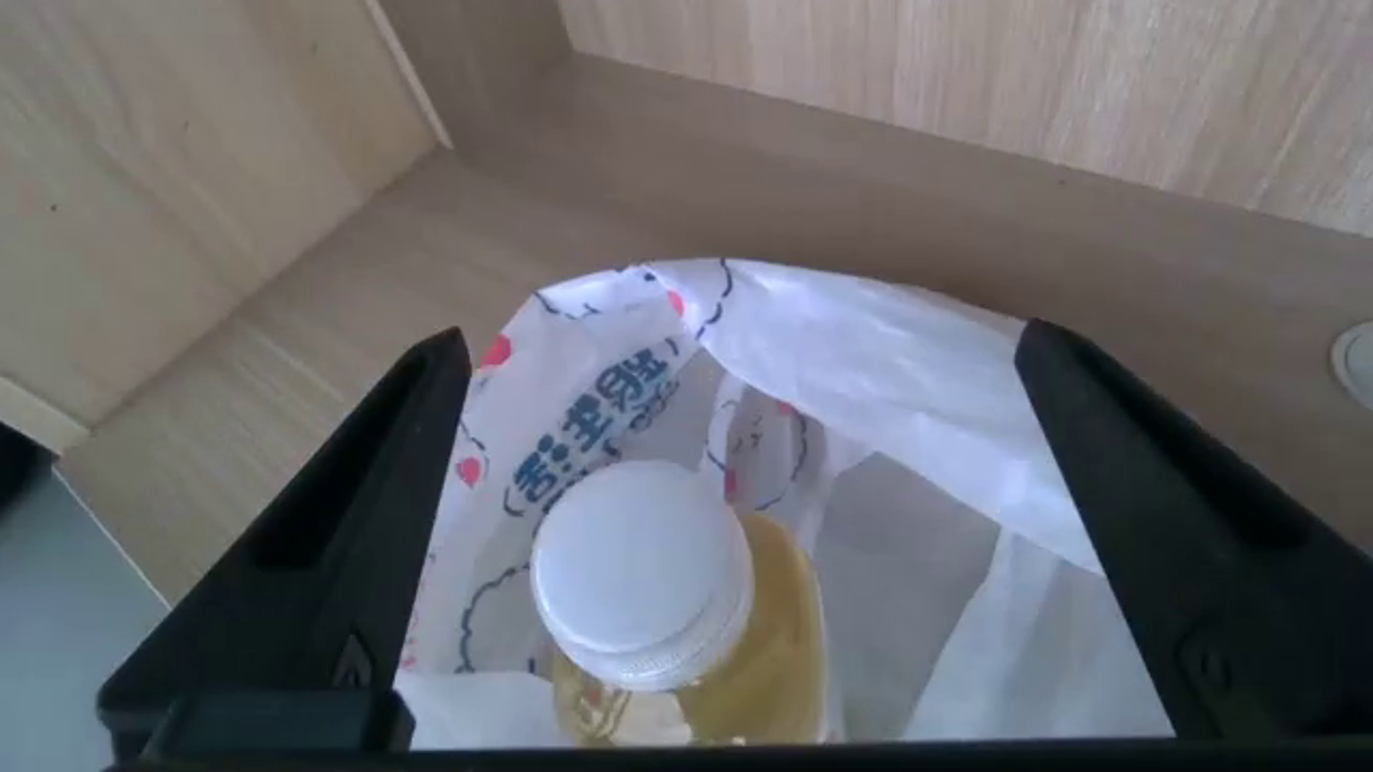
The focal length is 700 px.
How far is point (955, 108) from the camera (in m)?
0.421
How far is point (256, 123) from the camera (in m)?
0.436
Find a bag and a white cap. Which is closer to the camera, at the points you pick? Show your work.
Bag: at (818, 384), depth ≈ 27.3 cm
White cap: at (640, 571), depth ≈ 11.4 cm
Compare the depths: 11.4 < 27.3
Answer: white cap
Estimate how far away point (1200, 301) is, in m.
0.336
